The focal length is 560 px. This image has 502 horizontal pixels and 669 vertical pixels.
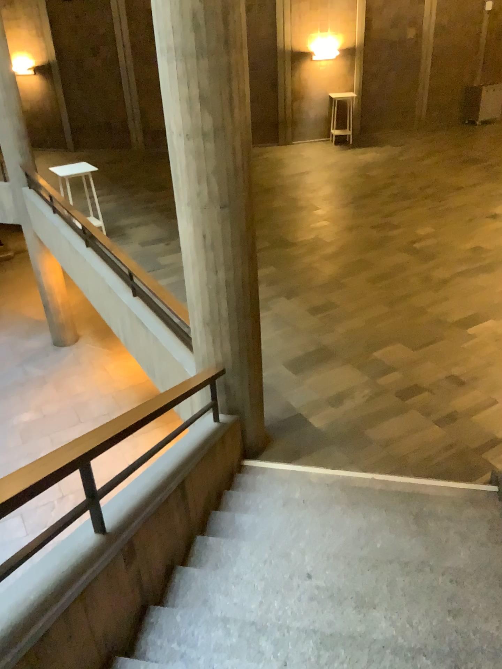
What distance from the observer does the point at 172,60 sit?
3162mm

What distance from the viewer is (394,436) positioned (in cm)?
488

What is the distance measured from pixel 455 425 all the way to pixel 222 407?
215 centimetres

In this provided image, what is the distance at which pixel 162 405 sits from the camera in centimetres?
274

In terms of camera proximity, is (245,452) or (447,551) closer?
(447,551)

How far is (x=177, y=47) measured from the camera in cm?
312

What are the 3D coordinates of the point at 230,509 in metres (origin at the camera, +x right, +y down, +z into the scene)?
(-0.13, 1.15, 3.54)

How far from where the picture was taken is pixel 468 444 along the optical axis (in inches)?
185

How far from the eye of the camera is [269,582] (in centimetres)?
270

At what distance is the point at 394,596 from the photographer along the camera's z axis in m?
2.64

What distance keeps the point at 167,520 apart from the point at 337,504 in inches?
52.7

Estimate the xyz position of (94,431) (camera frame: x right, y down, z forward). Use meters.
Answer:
(-0.59, 0.39, 2.11)

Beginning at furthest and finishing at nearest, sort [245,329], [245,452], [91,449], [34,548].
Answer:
[245,452] > [245,329] > [91,449] > [34,548]

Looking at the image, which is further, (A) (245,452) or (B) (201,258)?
(A) (245,452)

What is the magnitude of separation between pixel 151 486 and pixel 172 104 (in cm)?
216

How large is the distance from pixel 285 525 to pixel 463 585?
39.9 inches

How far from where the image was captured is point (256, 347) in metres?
4.28

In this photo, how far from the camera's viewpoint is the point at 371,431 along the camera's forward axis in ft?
16.4

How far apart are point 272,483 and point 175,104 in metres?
2.61

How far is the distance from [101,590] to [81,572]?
0.15 meters

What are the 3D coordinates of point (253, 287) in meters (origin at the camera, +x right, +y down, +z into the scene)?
(0.03, -0.29, 4.09)

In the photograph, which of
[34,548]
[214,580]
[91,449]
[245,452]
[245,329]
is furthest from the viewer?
[245,452]

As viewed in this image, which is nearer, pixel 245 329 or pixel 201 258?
pixel 201 258
